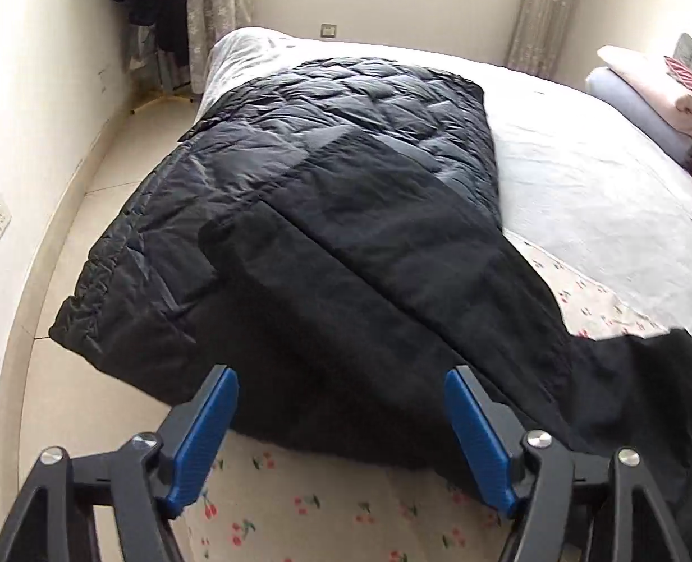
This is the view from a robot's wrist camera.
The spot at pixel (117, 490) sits 5 centimetres from the camera.
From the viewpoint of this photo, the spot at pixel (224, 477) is 18 centimetres away.
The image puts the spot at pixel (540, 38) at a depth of 156 centimetres.
